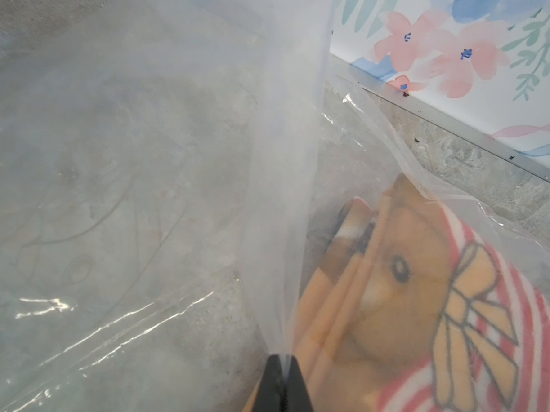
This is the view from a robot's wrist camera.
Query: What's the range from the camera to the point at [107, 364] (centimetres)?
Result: 19.3 cm
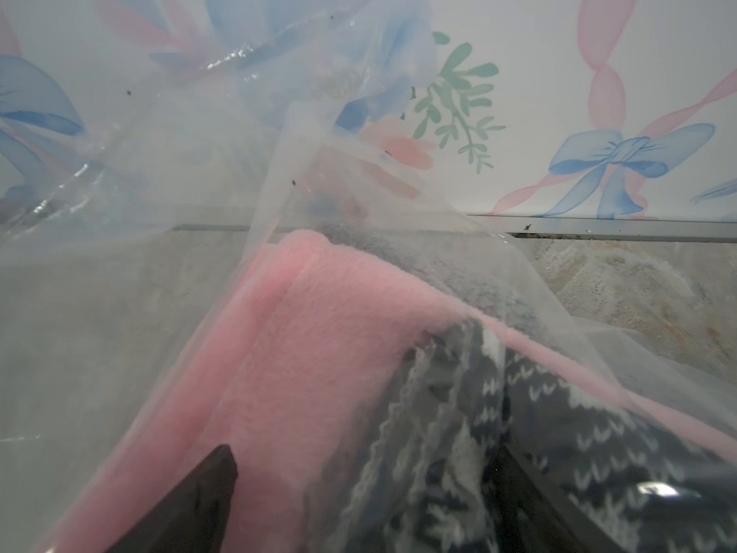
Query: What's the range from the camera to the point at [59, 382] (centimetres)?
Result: 24.2 cm
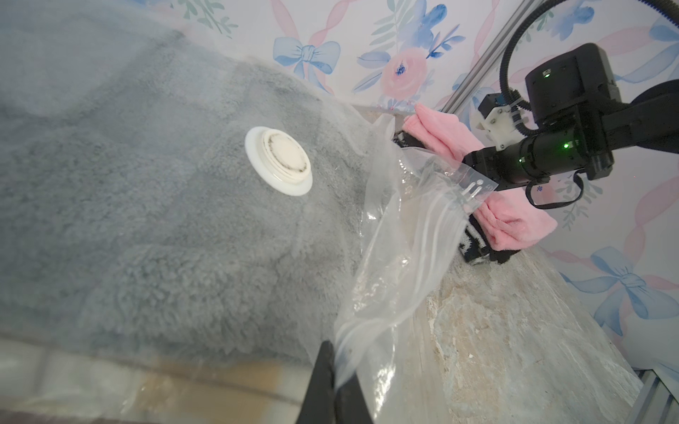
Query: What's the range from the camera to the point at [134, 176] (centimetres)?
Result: 12.8 cm
